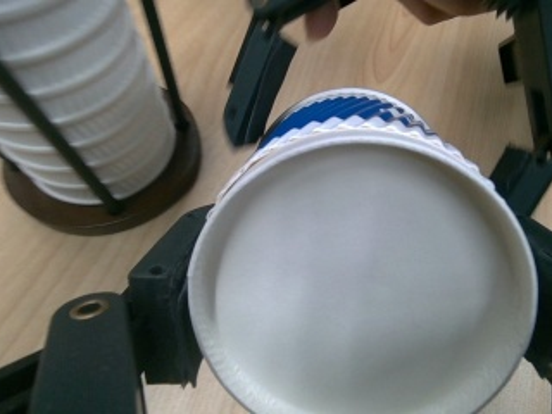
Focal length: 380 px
Prompt: What's the distance to point (204, 56) from the camera position?
A) 28 centimeters
B) 17 centimeters
C) 10 centimeters
D) 6 centimeters
Response: A) 28 centimeters

Prompt: Judging from the image, how far is point (292, 187) from point (204, 56)?
A) 25 centimeters
B) 15 centimeters
Response: A) 25 centimeters

Prompt: Tell me the distance between the camera and point (35, 130).
A) 37 centimeters
B) 24 centimeters
C) 16 centimeters
Response: C) 16 centimeters

Prompt: Range to point (383, 19)?
A) 31 centimeters
B) 20 centimeters
Response: A) 31 centimeters

Prompt: Tell me which of point (116, 276) and point (211, 228) sits nearer to the lens.
A) point (116, 276)
B) point (211, 228)
Response: B) point (211, 228)

Prompt: Measure point (116, 276) to point (35, 130), straight line.
A) 4 centimeters
B) 17 centimeters
C) 2 centimeters
D) 8 centimeters
Response: D) 8 centimeters

Prompt: Depth to point (521, 128), please.
A) 55 centimeters
B) 25 centimeters
Response: B) 25 centimeters

Prompt: Depth reading at point (292, 187)?
A) 10 centimeters
B) 5 centimeters
C) 7 centimeters
Response: C) 7 centimeters

